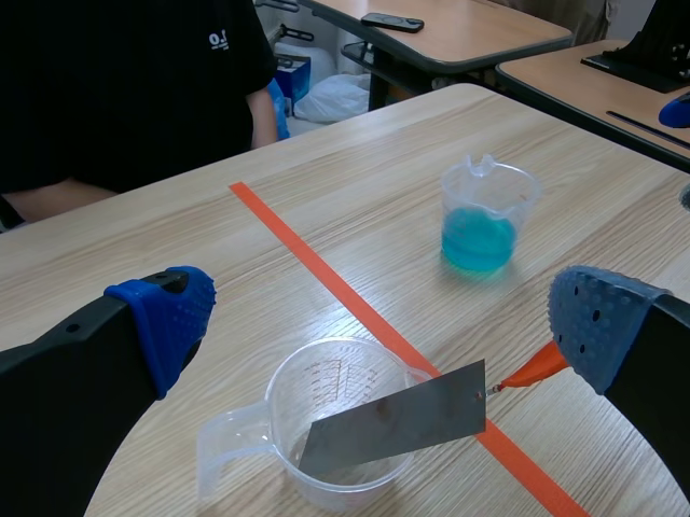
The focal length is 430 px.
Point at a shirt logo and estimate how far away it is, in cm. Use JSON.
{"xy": [219, 42], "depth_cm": 63.6}
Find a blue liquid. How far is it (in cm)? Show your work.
Pixel: (478, 242)
Edges: (442, 234), (513, 245)
Apparent size = √((513 − 442)² + (245 − 234)²) = 72 px
Actual size ≈ 7.1 cm
Depth = focal length × actual size ÷ apparent size = 430 × 7.1 ÷ 72 = 42.4 cm
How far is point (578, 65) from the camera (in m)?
0.89
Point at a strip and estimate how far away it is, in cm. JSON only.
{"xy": [519, 463], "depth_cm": 30.8}
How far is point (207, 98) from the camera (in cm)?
64.7
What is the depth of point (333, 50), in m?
2.41
